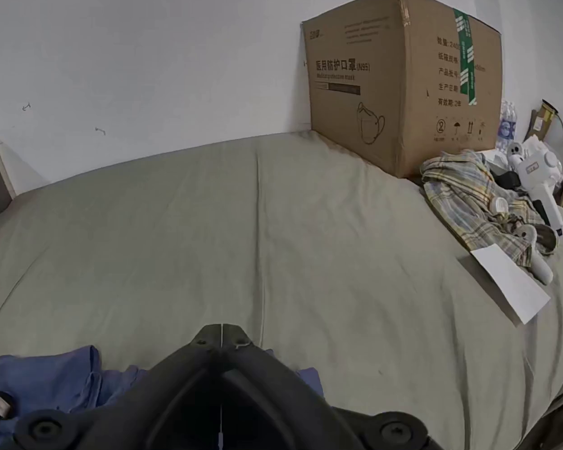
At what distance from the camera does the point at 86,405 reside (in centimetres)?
16.2

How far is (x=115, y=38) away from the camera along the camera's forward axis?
664 millimetres

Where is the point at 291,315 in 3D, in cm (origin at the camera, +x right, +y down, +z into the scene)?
(1.5, 11.2, 30.6)

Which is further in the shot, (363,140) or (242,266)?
(363,140)

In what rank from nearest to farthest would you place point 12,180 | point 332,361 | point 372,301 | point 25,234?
point 332,361 → point 372,301 → point 25,234 → point 12,180

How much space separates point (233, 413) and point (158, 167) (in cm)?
88.0

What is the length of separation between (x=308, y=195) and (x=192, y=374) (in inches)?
20.66

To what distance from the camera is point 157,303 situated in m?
0.314

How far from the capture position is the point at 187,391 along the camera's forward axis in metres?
0.059

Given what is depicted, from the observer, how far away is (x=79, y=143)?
2.696 feet

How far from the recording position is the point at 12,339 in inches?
8.28

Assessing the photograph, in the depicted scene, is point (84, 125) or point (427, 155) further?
point (84, 125)

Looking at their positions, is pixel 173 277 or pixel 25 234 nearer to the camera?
pixel 173 277

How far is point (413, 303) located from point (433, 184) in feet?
1.178

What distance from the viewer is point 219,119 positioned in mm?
992

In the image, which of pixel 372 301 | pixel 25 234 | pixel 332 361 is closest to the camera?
pixel 332 361

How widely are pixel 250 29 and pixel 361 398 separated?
1.153 m

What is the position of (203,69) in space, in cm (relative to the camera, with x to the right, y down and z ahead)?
(-28.2, -62.3, 86.4)

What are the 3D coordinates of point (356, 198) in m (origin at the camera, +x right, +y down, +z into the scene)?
(0.167, -0.056, 0.553)

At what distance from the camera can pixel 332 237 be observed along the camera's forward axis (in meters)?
0.438

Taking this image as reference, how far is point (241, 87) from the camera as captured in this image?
951 mm

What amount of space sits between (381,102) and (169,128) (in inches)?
31.70

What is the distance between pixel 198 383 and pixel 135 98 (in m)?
1.093
